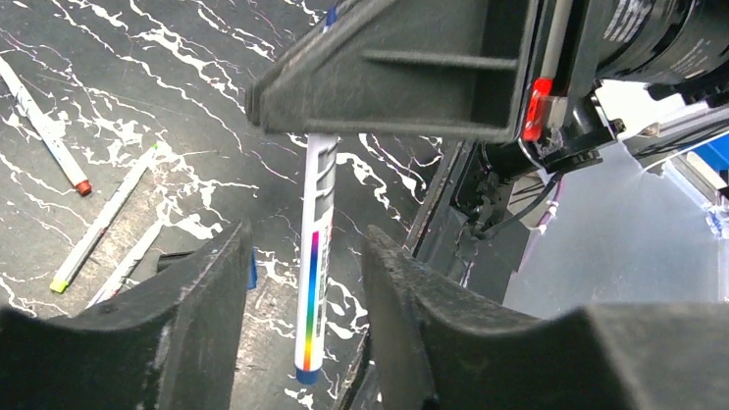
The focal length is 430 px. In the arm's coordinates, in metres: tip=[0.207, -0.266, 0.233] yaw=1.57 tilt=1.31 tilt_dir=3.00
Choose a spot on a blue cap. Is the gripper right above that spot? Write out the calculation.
Blue cap: pixel (306, 376)
Spot straight below the gripper: (303, 232)
Gap right in the picture ≈ 0.014 m
Gap up in the picture ≈ -0.047 m
Picture right, in the arm's axes = (cos(yaw), sin(yaw)) = (cos(1.57), sin(1.57)) = (0.001, 1.000)
Picture up, in the arm's axes = (-sin(yaw), cos(yaw)) = (-1.000, 0.001)
Move = gap right × picture right + gap up × picture up = 0.014 × (0.001, 1.000) + (-0.047) × (-1.000, 0.001) = (0.047, 0.014) m
Target = tip + move = (0.207, -0.266) + (0.047, 0.014) = (0.254, -0.252) m
Distance to move = √(0.047² + 0.014²) = 0.049 m
Lined up (within 0.02 m)? 0.049 ≥ 0.02, so no
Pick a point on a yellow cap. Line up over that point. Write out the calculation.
Yellow cap: pixel (58, 284)
Spot straight below the gripper: (303, 232)
Gap right in the picture ≈ -0.089 m
Gap up in the picture ≈ 0.005 m (measured in the arm's xy plane; from this camera angle, the point appears below the landing spot)
Picture right, in the arm's axes = (cos(yaw), sin(yaw)) = (cos(1.57), sin(1.57)) = (0.001, 1.000)
Picture up, in the arm's axes = (-sin(yaw), cos(yaw)) = (-1.000, 0.001)
Move = gap right × picture right + gap up × picture up = -0.089 × (0.001, 1.000) + 0.005 × (-1.000, 0.001) = (-0.005, -0.089) m
Target = tip + move = (0.207, -0.266) + (-0.005, -0.089) = (0.202, -0.355) m
Distance to move = √((-0.005)² + (-0.089)²) = 0.089 m
Lined up to begin with (within 0.02 m)? 0.089 ≥ 0.02, so no
